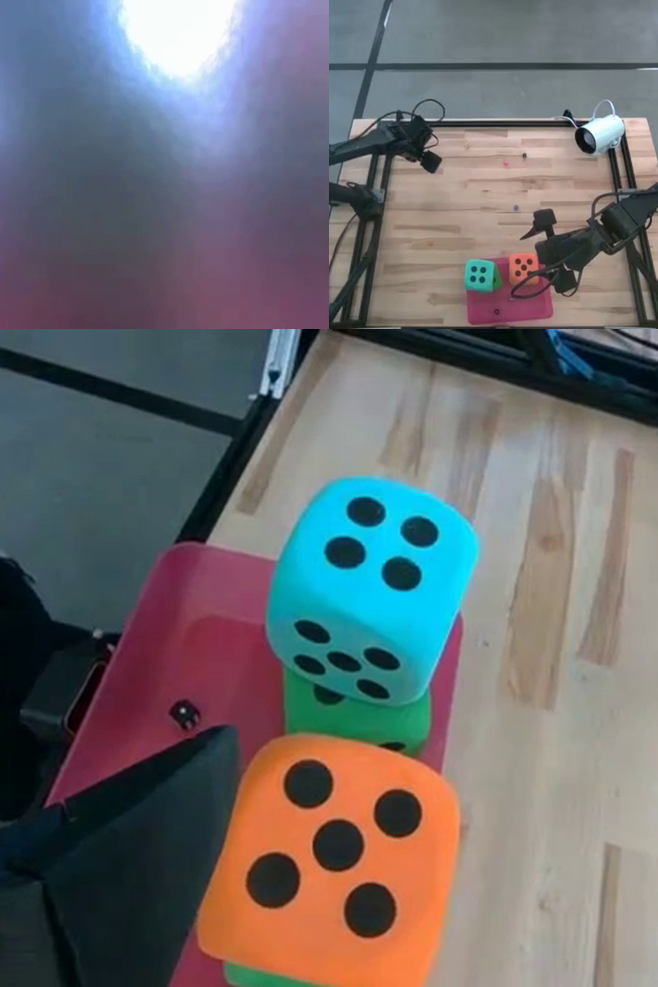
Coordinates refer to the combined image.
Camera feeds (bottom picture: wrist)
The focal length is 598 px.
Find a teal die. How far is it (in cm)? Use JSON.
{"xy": [370, 576], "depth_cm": 24.9}
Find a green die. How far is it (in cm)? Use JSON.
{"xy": [361, 717], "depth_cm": 30.5}
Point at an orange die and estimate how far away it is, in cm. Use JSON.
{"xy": [333, 860], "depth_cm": 19.5}
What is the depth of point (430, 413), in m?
0.533
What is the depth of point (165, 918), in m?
0.081
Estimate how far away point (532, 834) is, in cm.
37.3
